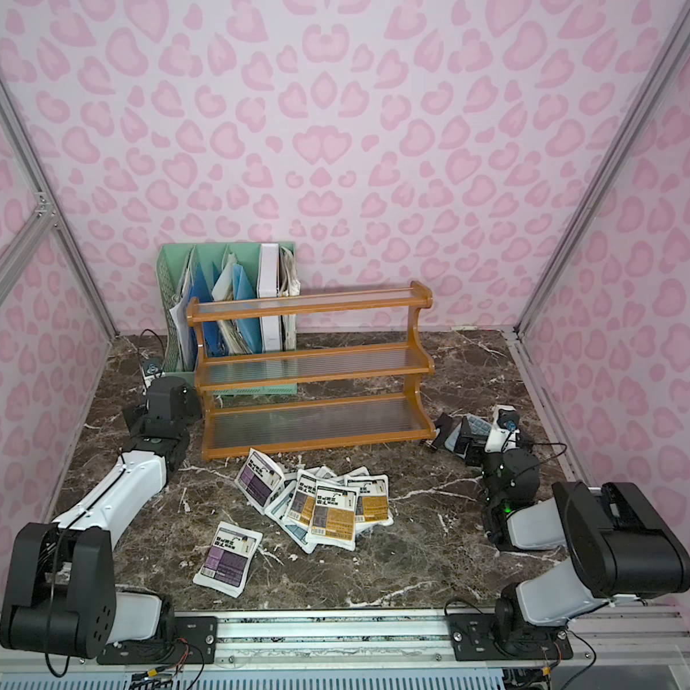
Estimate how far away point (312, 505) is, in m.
0.862
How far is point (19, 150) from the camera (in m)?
0.851
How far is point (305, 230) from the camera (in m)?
1.045
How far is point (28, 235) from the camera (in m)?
0.870
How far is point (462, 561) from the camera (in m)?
0.839
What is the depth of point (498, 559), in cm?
84.0
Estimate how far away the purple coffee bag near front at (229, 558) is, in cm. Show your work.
Physical size ≈ 9.0 cm
Opposite edges: (208, 549), (250, 567)
Size in pixels = √((250 - 208)² + (567 - 549)²) = 46 px
Focal length ≈ 430 px
Distance = focal length × physical size / size in pixels = 430 × 9.0 / 46 = 84.1 cm
